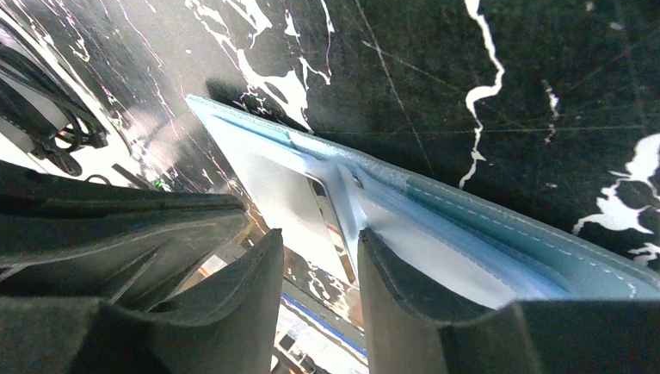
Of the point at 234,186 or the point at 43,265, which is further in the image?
the point at 234,186

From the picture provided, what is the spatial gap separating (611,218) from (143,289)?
169mm

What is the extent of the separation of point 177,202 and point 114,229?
1.12 inches

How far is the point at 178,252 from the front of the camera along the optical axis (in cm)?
16.3

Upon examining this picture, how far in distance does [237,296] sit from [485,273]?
6.4 cm

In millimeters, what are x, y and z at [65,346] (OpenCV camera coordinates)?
(-22, 13, 31)

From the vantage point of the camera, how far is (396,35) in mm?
75

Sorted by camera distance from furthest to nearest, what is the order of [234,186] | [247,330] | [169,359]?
[234,186]
[247,330]
[169,359]

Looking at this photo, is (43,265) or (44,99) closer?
(43,265)

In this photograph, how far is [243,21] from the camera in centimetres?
10.2

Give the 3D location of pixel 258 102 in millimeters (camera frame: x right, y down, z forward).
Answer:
(-25, -30, 131)

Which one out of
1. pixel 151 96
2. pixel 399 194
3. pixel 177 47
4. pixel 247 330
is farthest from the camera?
pixel 151 96

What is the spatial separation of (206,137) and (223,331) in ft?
0.48

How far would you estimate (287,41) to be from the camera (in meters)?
0.10

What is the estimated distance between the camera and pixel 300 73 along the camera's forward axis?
0.10 metres

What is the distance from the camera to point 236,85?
5.21 inches

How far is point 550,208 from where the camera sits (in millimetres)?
84

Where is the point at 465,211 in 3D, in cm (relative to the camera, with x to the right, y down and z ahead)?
(3.5, 0.6, 9.7)

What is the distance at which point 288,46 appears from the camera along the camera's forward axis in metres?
0.10

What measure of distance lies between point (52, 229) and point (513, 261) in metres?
0.14

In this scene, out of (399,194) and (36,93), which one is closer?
(399,194)

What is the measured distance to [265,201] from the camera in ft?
0.58

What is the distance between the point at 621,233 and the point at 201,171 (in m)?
0.23
